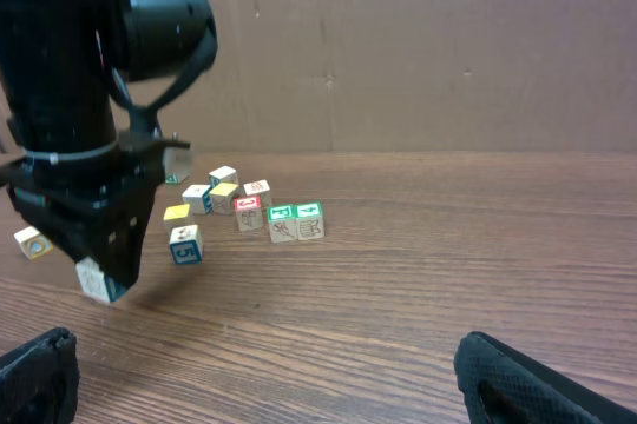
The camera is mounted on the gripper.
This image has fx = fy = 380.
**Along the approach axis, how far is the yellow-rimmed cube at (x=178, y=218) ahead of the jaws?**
34.0 cm

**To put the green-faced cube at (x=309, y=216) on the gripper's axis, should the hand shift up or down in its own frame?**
down

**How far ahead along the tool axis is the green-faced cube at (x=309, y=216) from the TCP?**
30.7 cm

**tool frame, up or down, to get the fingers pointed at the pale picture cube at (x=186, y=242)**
down

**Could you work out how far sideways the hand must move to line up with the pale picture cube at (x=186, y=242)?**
9.9 cm to the left

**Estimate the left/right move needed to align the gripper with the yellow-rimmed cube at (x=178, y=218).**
11.9 cm to the left

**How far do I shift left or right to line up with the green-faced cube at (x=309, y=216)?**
3.4 cm to the right

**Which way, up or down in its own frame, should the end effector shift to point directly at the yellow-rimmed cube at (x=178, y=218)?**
down

